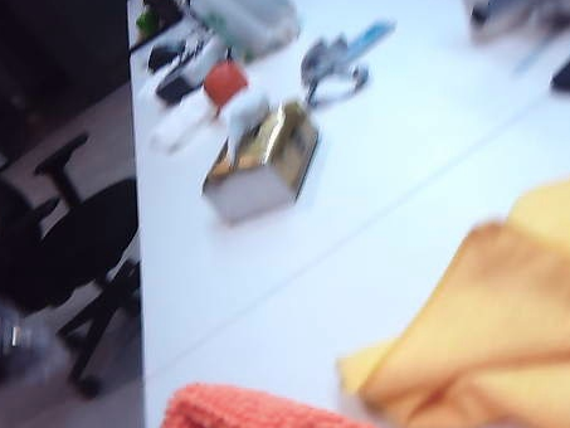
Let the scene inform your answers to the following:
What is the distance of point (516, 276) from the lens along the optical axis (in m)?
0.327

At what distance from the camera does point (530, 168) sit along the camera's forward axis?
0.450 m

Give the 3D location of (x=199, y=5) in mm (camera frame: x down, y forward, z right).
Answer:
(-391, 1125, -159)

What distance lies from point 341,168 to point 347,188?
0.049 metres

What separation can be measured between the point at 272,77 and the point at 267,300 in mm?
599

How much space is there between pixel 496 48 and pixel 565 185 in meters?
0.294

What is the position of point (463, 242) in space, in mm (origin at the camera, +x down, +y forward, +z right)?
(17, 345, 110)

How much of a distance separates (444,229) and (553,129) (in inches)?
5.13

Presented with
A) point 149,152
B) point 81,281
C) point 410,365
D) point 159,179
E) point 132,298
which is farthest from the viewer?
point 132,298

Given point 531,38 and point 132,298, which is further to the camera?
point 132,298

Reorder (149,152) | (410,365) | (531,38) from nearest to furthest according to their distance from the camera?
1. (410,365)
2. (531,38)
3. (149,152)

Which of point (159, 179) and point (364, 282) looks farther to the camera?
point (159, 179)

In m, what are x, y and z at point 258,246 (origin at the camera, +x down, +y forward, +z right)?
(0.034, 0.604, -0.028)

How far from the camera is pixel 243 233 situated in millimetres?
643

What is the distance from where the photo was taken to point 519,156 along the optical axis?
47.0cm

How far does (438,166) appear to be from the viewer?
526 mm

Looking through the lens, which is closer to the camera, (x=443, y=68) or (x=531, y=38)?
(x=531, y=38)

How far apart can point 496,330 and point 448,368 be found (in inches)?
1.37

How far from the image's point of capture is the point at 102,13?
5.142m

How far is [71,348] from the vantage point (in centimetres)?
240.8

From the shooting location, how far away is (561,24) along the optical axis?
0.595 meters

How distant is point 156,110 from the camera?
1.307 metres

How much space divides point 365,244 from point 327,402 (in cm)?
15.8
